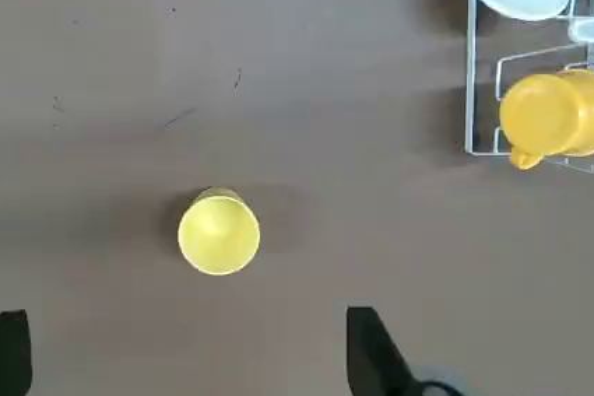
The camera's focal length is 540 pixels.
Find the true width of the yellow cup.
0.080 meters
The yellow cup — depth?
0.534 meters
